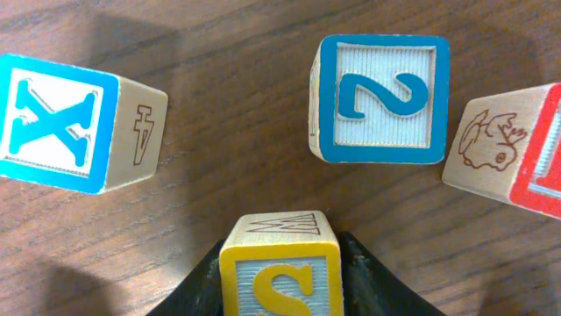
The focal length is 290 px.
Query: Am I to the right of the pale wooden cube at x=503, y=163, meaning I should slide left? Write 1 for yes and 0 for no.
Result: 0
